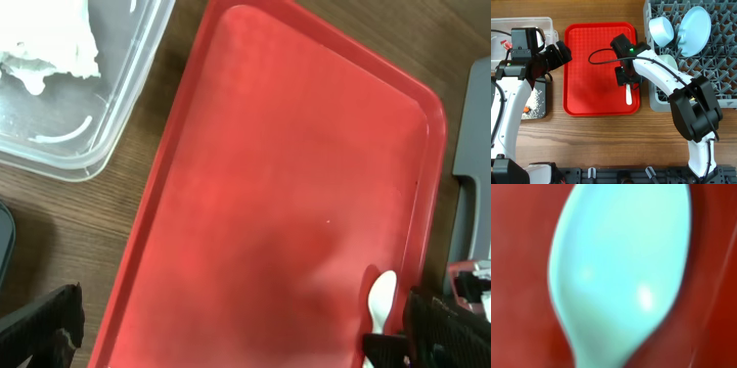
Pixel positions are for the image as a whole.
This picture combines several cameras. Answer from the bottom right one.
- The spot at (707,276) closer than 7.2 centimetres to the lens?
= no
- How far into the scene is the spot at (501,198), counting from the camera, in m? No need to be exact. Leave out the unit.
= 0.09
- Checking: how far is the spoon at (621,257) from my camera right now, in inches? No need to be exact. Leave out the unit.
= 4
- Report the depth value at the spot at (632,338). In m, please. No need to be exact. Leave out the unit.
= 0.10
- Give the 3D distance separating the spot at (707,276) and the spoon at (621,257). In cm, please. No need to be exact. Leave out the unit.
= 3
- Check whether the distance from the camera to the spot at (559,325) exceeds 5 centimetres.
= yes
